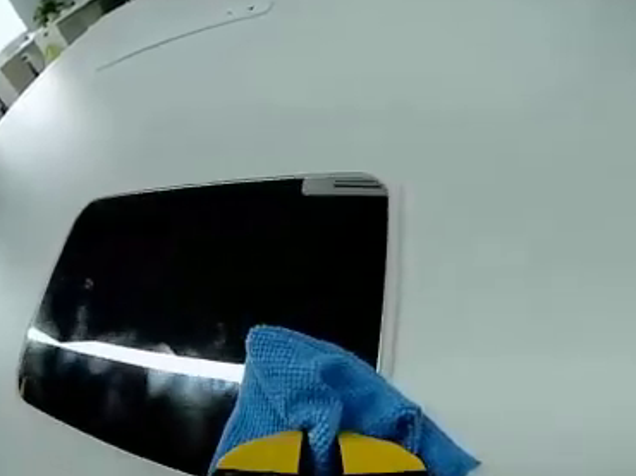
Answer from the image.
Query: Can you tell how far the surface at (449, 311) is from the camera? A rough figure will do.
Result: 0.15 meters
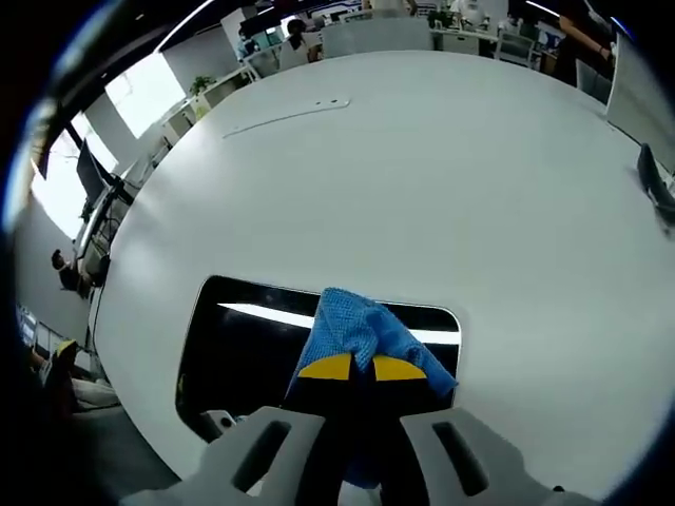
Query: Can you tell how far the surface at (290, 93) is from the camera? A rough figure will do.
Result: 0.44 meters
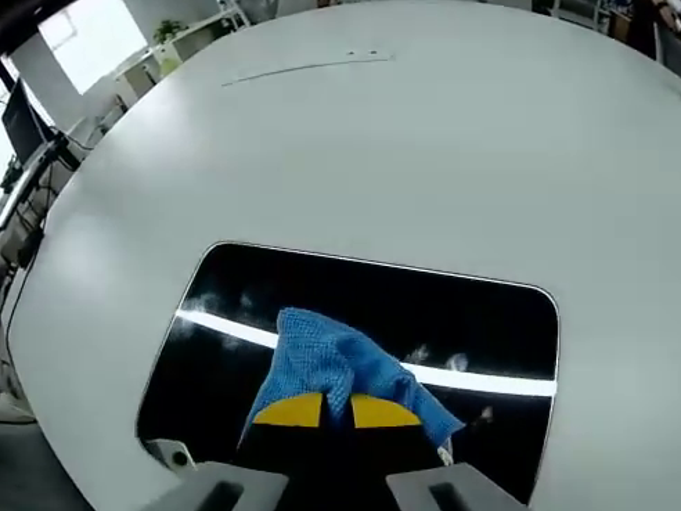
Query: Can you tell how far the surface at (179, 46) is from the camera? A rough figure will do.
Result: 2.65 meters
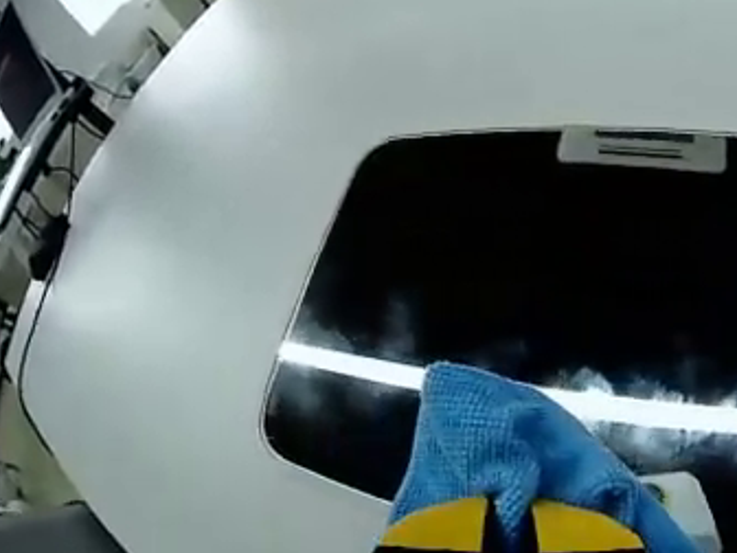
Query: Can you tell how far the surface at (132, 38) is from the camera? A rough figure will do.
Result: 3.98 meters
